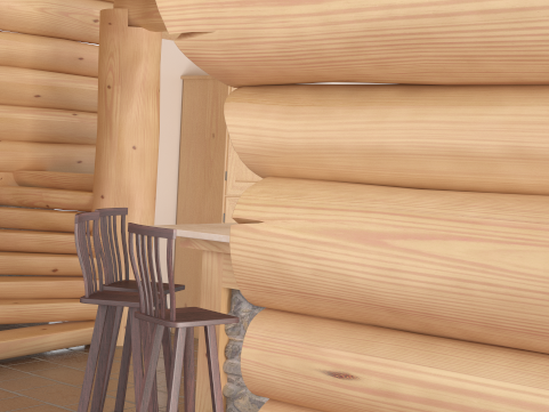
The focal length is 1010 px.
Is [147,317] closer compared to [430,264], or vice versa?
[430,264]

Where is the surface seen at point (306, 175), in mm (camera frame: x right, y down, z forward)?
(109, -106, 3458)

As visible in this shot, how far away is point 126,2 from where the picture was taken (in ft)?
28.3

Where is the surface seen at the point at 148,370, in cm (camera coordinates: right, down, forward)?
(-65, 85, 528)

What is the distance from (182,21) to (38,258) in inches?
213

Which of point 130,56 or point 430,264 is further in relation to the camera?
point 130,56

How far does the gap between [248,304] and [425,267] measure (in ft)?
9.37

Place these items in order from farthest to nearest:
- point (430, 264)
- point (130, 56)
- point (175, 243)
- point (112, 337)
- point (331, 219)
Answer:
point (175, 243) → point (130, 56) → point (112, 337) → point (331, 219) → point (430, 264)

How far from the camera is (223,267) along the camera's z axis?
574 cm

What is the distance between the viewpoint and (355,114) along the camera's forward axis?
3.27 m

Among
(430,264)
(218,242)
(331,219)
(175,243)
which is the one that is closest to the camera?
(430,264)

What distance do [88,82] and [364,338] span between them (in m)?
7.36

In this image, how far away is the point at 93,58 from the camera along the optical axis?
33.0 feet

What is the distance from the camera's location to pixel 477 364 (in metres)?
2.94

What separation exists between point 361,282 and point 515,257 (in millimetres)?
511

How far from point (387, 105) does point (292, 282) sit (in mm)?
646

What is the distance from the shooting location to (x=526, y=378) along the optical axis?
2.83 m

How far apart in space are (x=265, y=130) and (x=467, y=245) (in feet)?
2.96

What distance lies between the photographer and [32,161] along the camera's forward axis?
9570 millimetres

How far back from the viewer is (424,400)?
300 centimetres

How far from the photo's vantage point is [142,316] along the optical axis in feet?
17.1

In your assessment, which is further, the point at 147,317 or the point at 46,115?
the point at 46,115

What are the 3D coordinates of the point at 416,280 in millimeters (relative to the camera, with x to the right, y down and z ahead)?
(414, 216, 2978)
